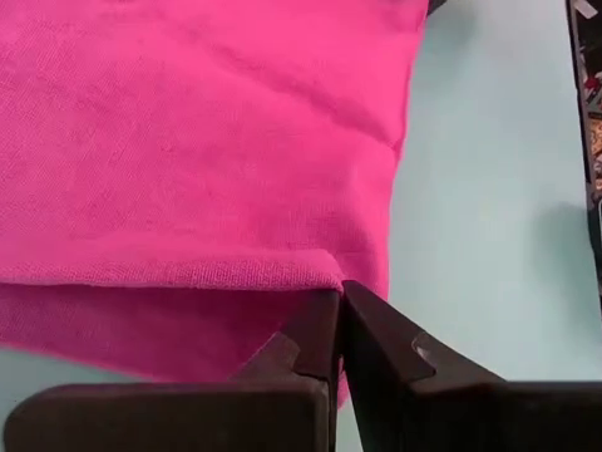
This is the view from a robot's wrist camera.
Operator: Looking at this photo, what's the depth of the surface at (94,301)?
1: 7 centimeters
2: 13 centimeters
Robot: 2: 13 centimeters
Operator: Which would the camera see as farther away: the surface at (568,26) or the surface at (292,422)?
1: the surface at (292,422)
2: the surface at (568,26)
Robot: 2: the surface at (568,26)
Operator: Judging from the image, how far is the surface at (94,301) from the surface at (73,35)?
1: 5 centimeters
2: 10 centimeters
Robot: 2: 10 centimeters
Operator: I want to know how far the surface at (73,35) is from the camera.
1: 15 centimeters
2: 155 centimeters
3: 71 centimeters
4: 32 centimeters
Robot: 1: 15 centimeters
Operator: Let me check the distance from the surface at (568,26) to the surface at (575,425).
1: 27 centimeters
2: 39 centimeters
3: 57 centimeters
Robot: 2: 39 centimeters
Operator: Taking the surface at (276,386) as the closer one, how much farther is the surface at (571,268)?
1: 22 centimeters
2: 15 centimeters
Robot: 1: 22 centimeters
